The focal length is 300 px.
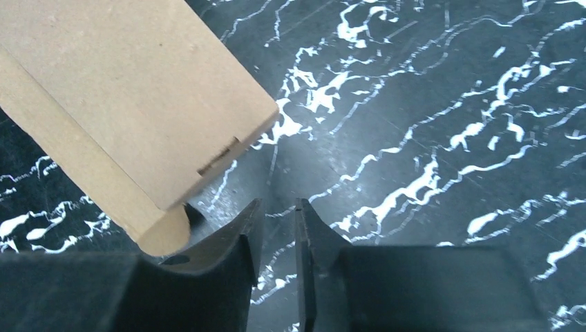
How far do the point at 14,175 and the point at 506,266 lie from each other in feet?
0.980

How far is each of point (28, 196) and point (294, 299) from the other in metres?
0.217

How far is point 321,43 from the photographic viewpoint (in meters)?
0.222

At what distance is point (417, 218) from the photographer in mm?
236

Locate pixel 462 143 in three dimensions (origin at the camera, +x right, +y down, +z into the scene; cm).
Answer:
(13.2, -2.0, 23.2)

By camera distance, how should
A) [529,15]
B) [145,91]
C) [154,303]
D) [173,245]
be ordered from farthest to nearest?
[529,15], [173,245], [145,91], [154,303]

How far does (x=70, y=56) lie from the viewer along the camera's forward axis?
6.45 inches

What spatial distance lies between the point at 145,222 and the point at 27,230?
0.297 ft

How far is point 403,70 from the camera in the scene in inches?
8.90

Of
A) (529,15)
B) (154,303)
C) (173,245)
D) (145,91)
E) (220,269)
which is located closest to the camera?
(154,303)

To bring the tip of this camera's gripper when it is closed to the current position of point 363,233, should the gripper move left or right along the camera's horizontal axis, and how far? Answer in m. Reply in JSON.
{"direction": "right", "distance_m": 0.063}

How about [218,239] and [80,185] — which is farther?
[80,185]

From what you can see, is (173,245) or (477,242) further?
(477,242)

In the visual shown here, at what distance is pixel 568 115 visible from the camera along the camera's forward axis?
23.4 cm

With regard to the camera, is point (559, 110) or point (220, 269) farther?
point (559, 110)

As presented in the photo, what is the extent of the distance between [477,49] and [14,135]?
354 millimetres

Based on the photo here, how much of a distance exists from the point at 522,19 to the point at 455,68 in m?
0.063

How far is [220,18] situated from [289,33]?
51 mm

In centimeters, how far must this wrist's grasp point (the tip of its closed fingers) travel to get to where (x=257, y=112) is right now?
5.8

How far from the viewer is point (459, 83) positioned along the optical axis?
22.8 centimetres

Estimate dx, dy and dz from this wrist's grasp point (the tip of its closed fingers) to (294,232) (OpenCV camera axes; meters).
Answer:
(0.008, 0.031, 0.084)

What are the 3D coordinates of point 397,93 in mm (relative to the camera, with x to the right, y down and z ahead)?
(79, -58, 227)

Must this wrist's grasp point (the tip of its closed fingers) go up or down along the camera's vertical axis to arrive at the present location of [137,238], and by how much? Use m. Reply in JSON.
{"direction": "down", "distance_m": 0.036}

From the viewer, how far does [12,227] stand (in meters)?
0.225

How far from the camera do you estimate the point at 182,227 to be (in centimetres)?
20.9

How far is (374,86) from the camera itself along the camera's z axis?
0.226m

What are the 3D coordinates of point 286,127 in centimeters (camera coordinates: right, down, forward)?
(-0.5, -3.1, 22.6)
